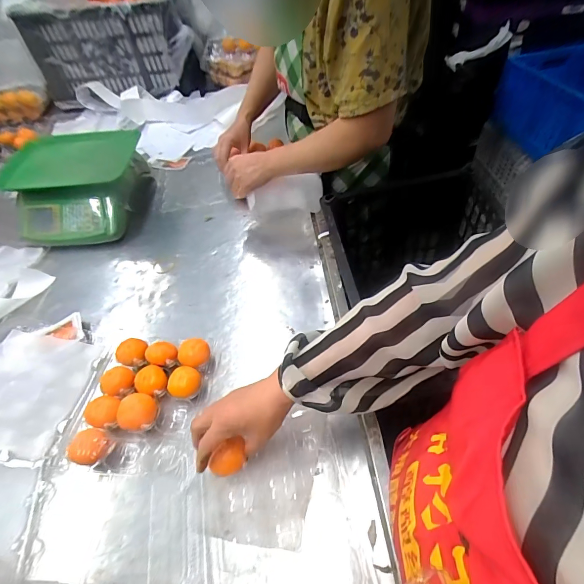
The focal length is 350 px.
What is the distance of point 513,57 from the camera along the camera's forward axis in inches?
52.91

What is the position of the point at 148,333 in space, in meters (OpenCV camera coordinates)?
(-0.262, 0.080, 0.671)

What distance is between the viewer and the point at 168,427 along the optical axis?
0.527 m

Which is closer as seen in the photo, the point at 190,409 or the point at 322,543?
the point at 322,543

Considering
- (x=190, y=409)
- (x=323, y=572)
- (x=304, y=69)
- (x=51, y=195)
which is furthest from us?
(x=51, y=195)

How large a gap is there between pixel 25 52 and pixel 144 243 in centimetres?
92.8

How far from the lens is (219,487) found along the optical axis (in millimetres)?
457

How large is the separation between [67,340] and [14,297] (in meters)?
0.217

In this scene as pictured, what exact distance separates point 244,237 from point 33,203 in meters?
0.478

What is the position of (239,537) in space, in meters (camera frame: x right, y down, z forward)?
(-0.064, 0.308, 0.422)

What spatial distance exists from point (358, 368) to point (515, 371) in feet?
0.630

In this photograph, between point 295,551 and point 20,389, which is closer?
point 295,551

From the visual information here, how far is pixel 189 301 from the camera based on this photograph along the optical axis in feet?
2.332

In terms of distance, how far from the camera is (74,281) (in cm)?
78.7

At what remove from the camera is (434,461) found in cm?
30.6

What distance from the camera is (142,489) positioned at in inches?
18.61

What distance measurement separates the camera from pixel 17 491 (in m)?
0.511

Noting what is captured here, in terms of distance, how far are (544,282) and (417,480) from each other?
0.712 feet

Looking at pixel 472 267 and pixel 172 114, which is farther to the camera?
pixel 172 114

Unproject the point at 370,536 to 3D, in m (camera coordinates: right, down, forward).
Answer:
(0.096, 0.300, 0.401)

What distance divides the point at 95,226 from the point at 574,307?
89.1 centimetres

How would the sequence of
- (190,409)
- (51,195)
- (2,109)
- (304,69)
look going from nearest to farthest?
(190,409), (304,69), (51,195), (2,109)

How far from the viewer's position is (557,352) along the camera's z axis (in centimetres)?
18.7
